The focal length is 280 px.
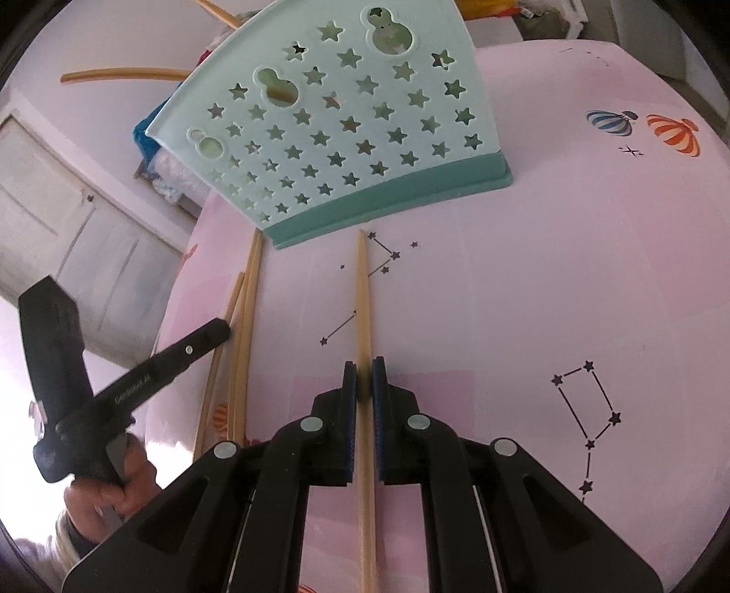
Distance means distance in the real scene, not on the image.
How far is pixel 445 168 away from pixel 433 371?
106mm

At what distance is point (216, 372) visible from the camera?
0.186 meters

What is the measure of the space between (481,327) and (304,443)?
0.279 feet

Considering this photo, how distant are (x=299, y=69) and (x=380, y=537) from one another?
0.204 m

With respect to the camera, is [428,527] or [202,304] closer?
[428,527]

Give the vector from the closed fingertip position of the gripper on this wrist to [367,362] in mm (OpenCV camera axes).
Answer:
(2, -7, 3)

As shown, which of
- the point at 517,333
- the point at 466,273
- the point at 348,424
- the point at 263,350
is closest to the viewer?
the point at 348,424

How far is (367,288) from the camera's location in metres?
0.153

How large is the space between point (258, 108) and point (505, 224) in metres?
0.140

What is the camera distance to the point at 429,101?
0.102m

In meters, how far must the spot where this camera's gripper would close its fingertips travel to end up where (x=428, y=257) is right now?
0.070

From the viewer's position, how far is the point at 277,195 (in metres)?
0.168

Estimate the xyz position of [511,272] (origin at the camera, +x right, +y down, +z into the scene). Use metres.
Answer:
(0.069, -0.013, 0.116)

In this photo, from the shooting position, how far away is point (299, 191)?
0.540 ft

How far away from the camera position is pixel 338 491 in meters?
0.108

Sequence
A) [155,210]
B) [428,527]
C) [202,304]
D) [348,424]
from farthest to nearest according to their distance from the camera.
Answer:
[155,210]
[202,304]
[348,424]
[428,527]

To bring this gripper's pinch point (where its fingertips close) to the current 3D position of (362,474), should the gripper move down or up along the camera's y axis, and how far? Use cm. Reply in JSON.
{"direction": "down", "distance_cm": 3.9}

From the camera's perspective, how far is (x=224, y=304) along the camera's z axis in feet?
0.727

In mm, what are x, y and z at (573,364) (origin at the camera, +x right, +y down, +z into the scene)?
(83, 25, 85)

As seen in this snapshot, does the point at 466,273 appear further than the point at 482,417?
Yes

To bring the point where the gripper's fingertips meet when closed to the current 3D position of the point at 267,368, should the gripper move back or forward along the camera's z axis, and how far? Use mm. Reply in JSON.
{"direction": "forward", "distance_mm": 35}

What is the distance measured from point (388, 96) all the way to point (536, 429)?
0.152 metres

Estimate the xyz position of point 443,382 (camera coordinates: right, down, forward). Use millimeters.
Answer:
(34, 34, 111)

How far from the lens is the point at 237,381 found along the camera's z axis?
0.168 metres

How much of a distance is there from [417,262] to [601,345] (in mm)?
101

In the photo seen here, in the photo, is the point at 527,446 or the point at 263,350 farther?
the point at 263,350

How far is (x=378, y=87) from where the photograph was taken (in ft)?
0.320
